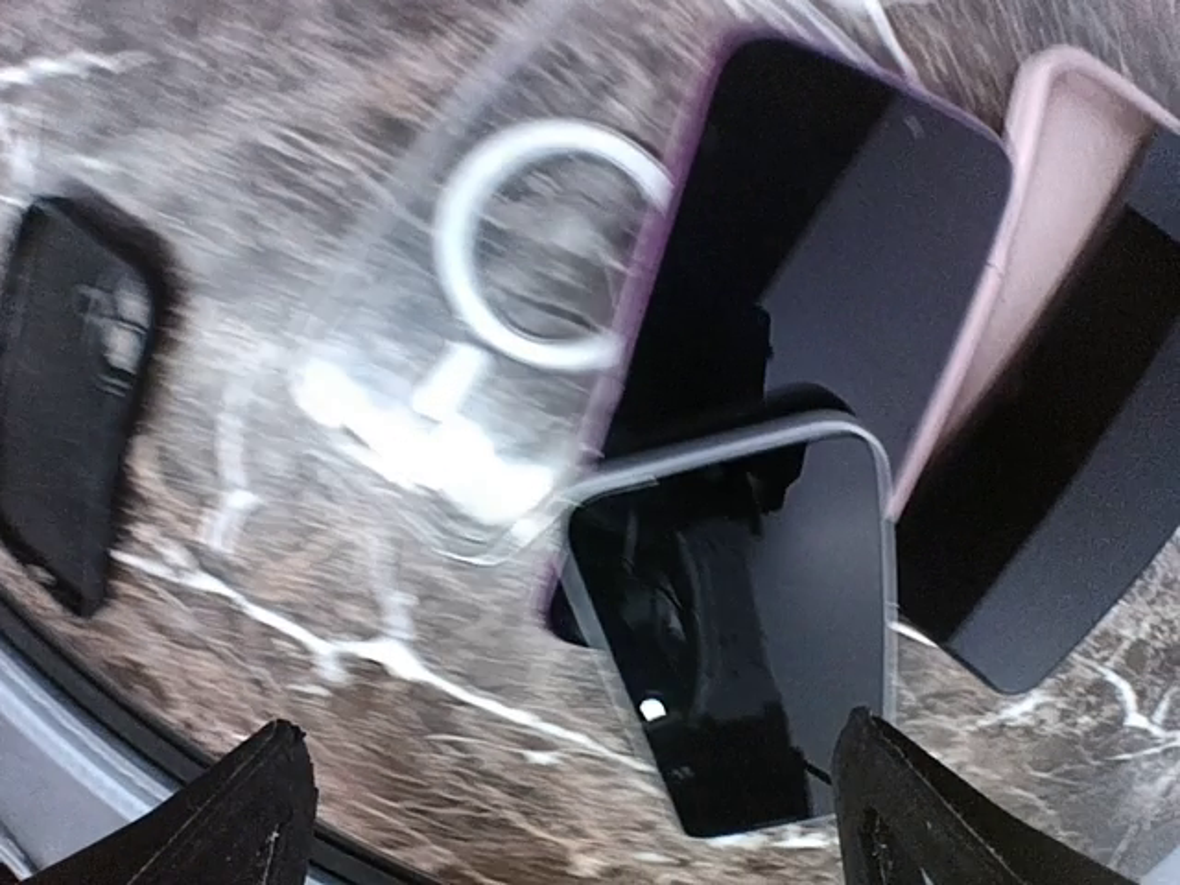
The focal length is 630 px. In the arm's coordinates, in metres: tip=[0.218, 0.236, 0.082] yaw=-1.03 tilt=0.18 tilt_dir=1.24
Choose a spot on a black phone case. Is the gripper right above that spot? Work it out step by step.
Black phone case: pixel (80, 305)
Spot straight below the gripper: (600, 607)
Gap right in the image ≈ -0.166 m
Gap up in the image ≈ 0.074 m
Image right, in the arm's axes = (cos(yaw), sin(yaw)) = (cos(-1.03), sin(-1.03)) = (0.515, -0.857)
Image up, in the arm's axes = (-sin(yaw), cos(yaw)) = (0.857, 0.515)
Move = gap right × image right + gap up × image up = -0.166 × (0.515, -0.857) + 0.074 × (0.857, 0.515) = (-0.022, 0.180) m
Goal = tip + move = (0.218, 0.236) + (-0.022, 0.180) = (0.196, 0.416) m
Length of the move = √((-0.022)² + 0.180²) = 0.181 m
Lined up (within 0.02 m)? 0.181 ≥ 0.02, so no
